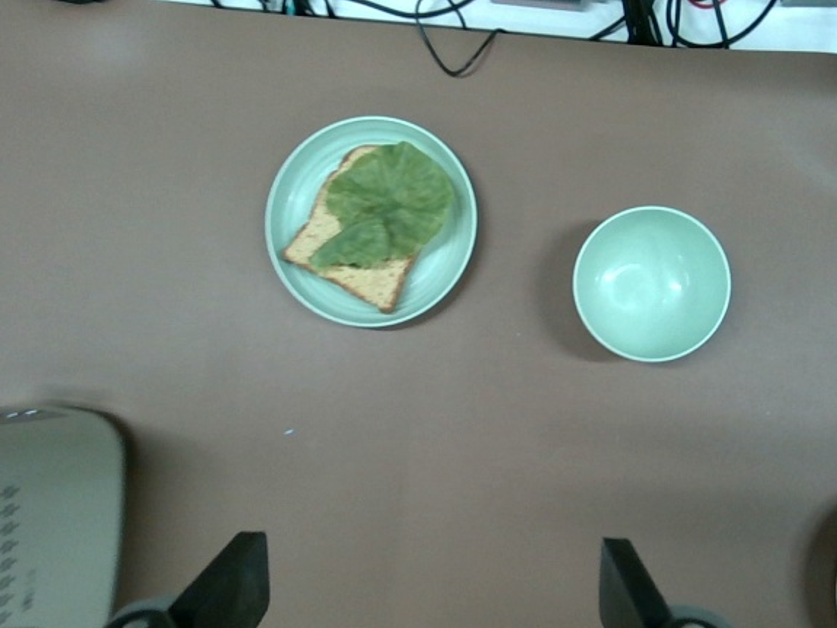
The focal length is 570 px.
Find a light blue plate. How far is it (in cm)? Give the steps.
Pixel: (441, 264)
Endpoints: (265, 222), (476, 222)
Apparent size = 476 - 265 = 211 px
Actual size ≈ 20.0 cm
Depth = focal length × actual size / apparent size = 570 × 20.0 / 211 = 54.0 cm
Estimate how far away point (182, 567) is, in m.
0.552
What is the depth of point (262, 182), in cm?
55.8
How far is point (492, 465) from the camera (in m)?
0.541
